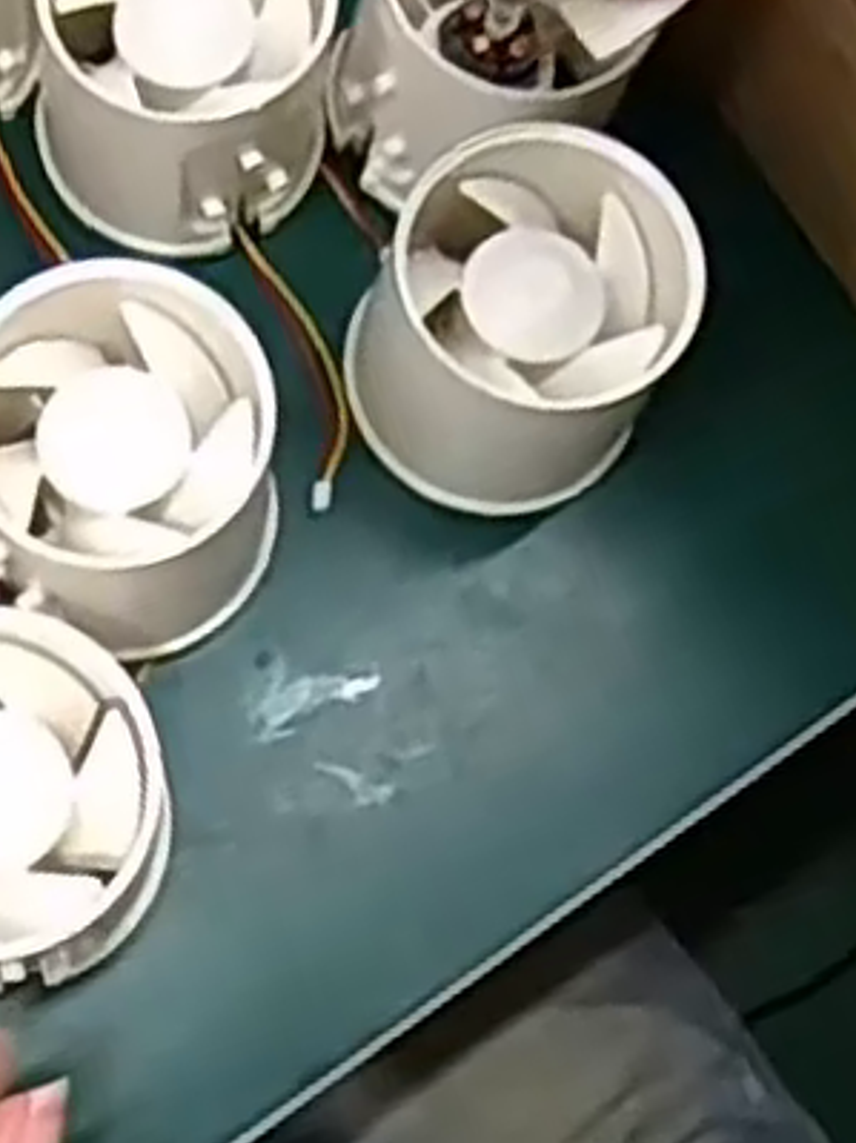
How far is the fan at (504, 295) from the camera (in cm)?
33.3
